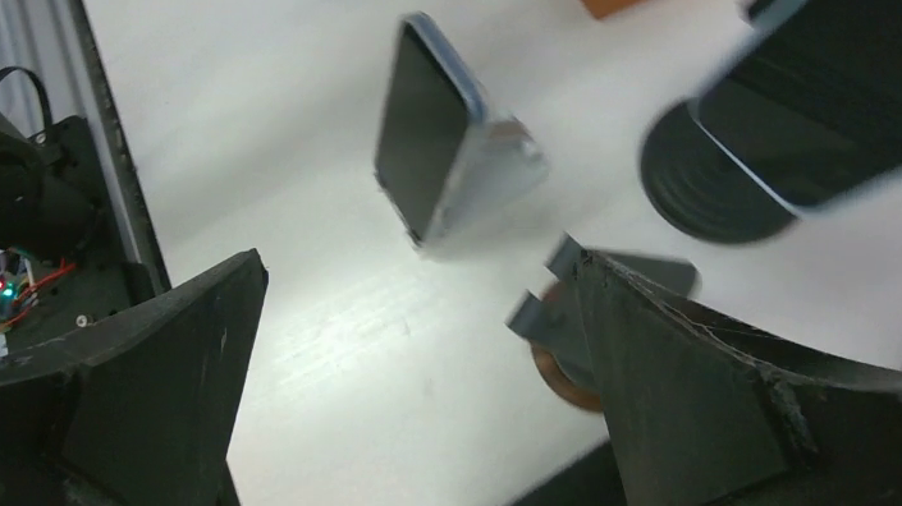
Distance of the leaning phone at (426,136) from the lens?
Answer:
The leaning phone at (426,136) is at a depth of 30.2 centimetres.
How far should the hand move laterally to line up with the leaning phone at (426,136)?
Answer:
The lateral shift required before the jaws line up with the leaning phone at (426,136) is 0.3 centimetres right.
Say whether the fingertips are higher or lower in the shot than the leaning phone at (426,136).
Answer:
The fingertips are lower in the shot.
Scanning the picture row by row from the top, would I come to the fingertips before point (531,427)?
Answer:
Yes.
